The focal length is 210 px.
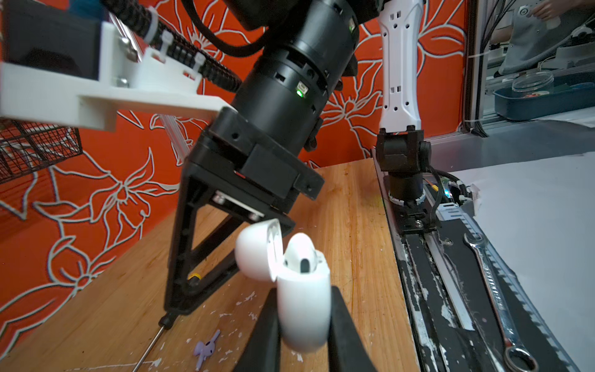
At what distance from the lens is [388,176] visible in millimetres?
455

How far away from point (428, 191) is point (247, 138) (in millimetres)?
448

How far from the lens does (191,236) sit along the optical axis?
0.110m

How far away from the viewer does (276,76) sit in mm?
129

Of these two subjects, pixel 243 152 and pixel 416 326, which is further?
pixel 416 326

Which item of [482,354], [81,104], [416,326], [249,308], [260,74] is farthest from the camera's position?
[249,308]

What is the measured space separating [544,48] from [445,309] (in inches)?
54.08

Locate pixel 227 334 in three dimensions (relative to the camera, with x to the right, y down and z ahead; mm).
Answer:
(-109, 212, 302)

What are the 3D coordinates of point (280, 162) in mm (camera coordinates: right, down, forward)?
(-12, -8, 110)

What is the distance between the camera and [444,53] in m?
0.582

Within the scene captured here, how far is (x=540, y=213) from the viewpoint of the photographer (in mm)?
328

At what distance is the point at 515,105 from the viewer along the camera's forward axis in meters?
0.602

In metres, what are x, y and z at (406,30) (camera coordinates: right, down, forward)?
(0.163, -0.218, 0.328)

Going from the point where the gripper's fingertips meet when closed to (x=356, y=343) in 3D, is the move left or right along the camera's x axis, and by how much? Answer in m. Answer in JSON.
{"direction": "right", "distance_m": 0.018}

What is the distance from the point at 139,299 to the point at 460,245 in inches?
23.14

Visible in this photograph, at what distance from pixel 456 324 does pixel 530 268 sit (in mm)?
129

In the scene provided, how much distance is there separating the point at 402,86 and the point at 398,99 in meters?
0.020

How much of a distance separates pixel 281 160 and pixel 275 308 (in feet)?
0.207

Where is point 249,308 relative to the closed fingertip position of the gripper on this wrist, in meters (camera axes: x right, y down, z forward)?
(-0.083, 0.141, 0.235)

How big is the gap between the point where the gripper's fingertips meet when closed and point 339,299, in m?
0.020

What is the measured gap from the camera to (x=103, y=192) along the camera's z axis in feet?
1.970

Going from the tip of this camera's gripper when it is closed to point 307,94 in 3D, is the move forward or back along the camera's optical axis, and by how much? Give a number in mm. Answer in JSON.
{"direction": "forward", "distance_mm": 39}

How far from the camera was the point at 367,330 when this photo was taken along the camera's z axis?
256mm

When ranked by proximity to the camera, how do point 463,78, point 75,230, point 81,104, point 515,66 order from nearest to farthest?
point 81,104, point 75,230, point 463,78, point 515,66

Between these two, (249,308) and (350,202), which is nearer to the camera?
(249,308)

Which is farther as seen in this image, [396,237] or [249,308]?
[396,237]

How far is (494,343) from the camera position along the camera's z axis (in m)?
0.214
